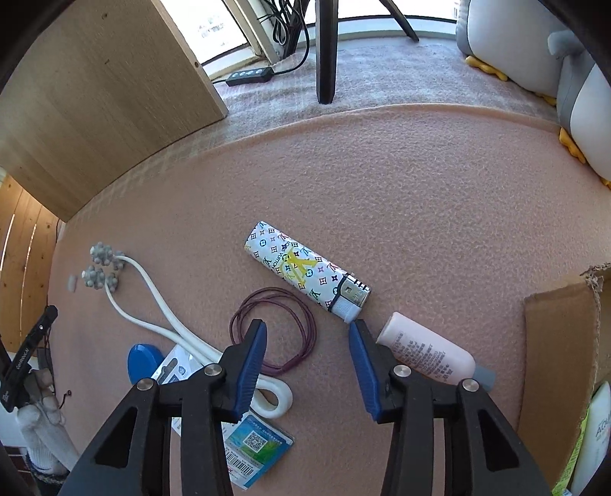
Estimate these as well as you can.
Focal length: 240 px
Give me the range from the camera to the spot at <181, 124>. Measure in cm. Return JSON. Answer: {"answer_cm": 21.1}
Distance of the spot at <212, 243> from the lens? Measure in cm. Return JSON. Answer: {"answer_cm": 16.9}
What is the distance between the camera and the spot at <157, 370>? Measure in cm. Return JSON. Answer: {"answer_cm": 14.2}
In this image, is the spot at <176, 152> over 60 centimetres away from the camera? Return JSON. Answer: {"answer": false}
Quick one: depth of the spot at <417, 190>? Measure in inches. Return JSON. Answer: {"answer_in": 5.3}
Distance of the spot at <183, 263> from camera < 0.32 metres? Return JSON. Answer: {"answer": true}
